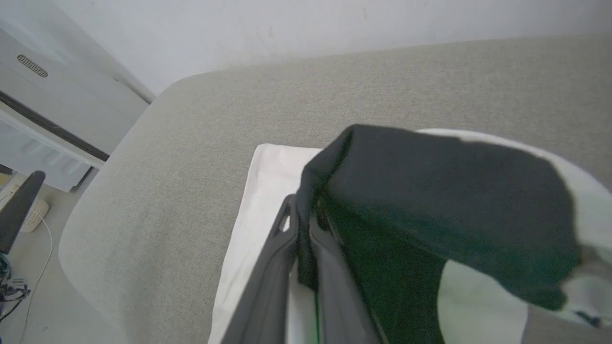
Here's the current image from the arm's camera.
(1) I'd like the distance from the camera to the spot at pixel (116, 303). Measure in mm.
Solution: Roughly 273mm.
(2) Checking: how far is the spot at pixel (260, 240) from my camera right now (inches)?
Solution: The camera is 8.7in from the spot at pixel (260, 240).
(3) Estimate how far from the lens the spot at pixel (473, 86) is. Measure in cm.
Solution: 23.4cm.
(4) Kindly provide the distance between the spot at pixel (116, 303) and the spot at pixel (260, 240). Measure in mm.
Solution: Best guess: 213mm.
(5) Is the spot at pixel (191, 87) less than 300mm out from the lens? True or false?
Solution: False
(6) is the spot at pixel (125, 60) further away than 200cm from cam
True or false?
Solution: False
